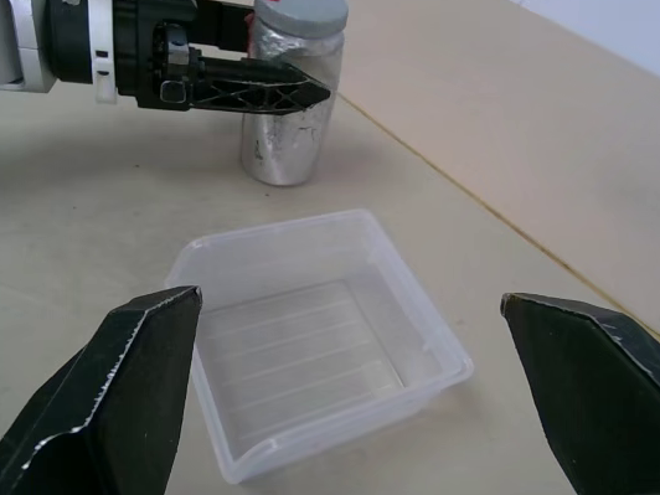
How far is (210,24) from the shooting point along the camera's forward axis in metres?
0.275

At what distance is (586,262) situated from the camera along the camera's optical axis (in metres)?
0.327

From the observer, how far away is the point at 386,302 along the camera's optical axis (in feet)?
0.854

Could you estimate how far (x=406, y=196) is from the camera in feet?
1.118

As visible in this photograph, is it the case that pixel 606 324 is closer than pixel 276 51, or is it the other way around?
pixel 606 324

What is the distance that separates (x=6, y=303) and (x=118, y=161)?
0.116 meters

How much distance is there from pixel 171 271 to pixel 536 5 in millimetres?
644

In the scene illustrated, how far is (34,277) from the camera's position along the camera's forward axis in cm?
23.9

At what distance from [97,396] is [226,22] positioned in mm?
264

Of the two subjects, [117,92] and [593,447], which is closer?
[593,447]

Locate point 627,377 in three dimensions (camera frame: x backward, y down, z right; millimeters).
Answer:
(-68, 18, 41)

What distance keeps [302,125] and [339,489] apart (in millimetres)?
196

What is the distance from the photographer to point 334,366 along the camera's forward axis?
239 millimetres

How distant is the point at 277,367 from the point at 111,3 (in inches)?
7.22

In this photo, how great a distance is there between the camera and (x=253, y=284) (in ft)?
0.827

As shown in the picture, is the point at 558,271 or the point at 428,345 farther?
the point at 558,271

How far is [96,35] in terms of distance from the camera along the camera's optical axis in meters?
0.223

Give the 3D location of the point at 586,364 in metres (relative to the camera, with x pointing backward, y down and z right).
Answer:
(-0.077, 0.018, 0.040)

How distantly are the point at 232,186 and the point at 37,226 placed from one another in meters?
0.113

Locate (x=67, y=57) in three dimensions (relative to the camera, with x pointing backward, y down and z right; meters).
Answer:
(-0.230, -0.090, -0.124)

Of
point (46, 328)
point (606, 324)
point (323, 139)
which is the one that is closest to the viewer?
point (606, 324)

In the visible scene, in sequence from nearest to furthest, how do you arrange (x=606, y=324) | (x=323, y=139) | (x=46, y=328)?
(x=606, y=324) < (x=46, y=328) < (x=323, y=139)

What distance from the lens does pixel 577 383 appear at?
79 millimetres
